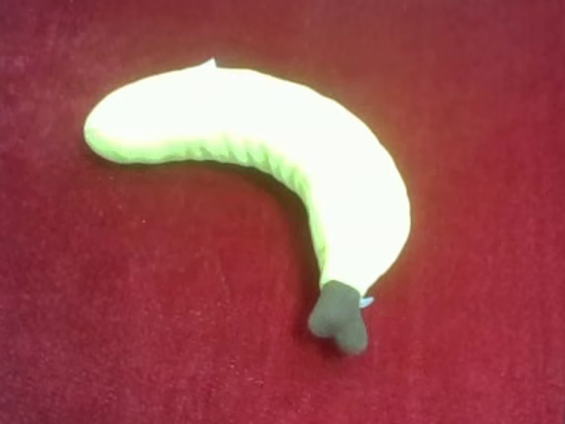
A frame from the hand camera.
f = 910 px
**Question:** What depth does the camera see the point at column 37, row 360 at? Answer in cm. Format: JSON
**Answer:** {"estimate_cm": 36.7}

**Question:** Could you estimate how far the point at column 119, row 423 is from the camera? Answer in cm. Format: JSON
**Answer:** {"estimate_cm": 35.0}

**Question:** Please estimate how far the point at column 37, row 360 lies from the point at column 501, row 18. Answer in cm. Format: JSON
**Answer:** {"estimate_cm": 28.5}

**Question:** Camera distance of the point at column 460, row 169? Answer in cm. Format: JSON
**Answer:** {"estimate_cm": 41.6}

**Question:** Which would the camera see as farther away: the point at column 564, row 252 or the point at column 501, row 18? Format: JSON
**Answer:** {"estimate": "point at column 501, row 18"}

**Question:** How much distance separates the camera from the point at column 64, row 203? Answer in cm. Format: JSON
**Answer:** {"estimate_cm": 41.1}

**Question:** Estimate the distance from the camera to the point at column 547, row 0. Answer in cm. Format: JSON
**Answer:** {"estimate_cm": 48.0}

